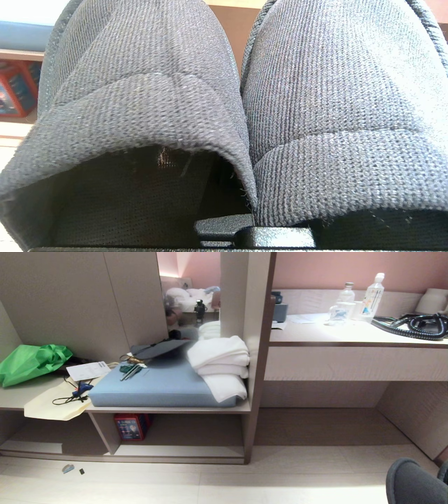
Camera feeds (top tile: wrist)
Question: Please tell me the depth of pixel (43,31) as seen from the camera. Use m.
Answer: 0.648

